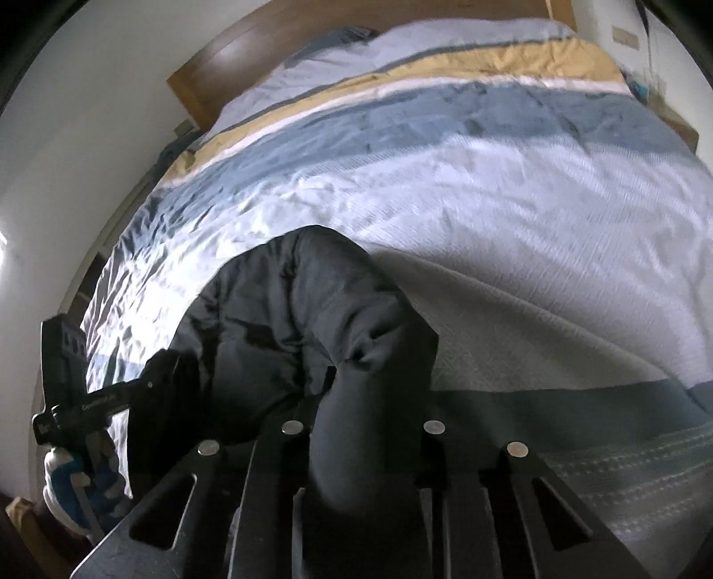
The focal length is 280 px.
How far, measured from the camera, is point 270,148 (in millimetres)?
528

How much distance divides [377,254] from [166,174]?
111.8 cm

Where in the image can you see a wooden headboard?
[276, 40]

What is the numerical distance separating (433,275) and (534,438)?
0.137 m

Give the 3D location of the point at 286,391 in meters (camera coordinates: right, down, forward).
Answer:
(-0.048, 0.054, 0.160)

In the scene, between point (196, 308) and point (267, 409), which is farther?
point (196, 308)

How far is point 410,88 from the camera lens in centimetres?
47.8

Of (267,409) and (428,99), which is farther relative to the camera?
(428,99)

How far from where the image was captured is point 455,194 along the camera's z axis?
24.8 centimetres

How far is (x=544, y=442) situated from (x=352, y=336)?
12.8 centimetres

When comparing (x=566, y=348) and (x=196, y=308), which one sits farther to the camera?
(x=196, y=308)

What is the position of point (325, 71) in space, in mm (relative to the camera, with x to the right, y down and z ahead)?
(-122, -756, 649)

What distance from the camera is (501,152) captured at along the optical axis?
25.8 cm

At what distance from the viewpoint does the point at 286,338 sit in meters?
0.174

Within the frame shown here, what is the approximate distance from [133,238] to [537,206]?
104.2cm

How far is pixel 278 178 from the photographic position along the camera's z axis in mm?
410

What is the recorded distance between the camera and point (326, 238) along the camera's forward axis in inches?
7.02

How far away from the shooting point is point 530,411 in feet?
0.431
